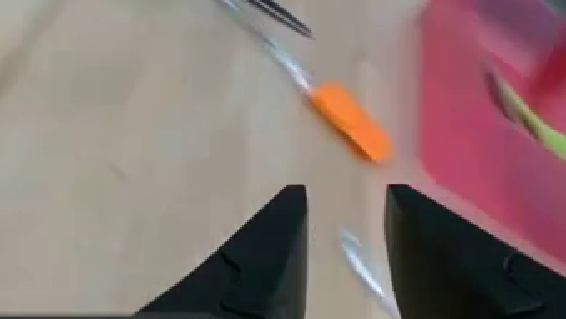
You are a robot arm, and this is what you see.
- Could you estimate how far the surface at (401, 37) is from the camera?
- 44.9 centimetres
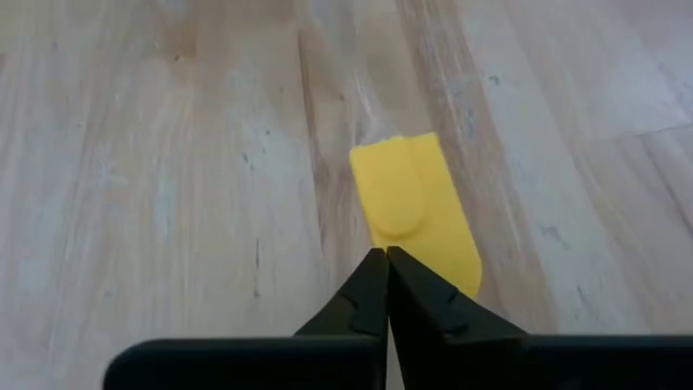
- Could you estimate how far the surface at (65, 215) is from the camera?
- 13.4 centimetres
